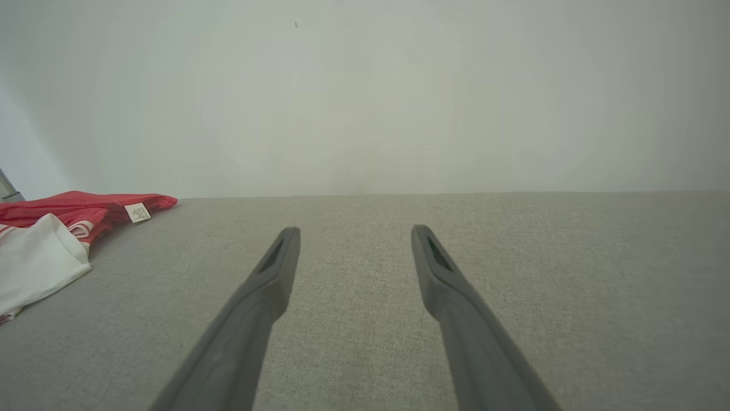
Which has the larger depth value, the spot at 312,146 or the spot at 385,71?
I think the spot at 312,146.

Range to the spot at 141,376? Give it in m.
It's 0.183 meters away.

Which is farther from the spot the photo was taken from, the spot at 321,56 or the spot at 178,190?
The spot at 178,190 is further.

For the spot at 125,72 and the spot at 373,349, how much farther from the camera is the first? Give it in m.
Estimated 0.413 meters.

